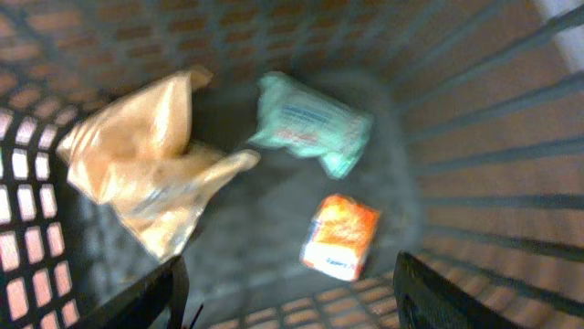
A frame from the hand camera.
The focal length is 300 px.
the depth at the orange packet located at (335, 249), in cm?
roughly 30.2cm

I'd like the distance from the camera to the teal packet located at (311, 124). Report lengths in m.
roughly 0.306m

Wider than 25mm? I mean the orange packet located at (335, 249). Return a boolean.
true

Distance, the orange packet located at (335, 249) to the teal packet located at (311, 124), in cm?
roughly 13.0cm

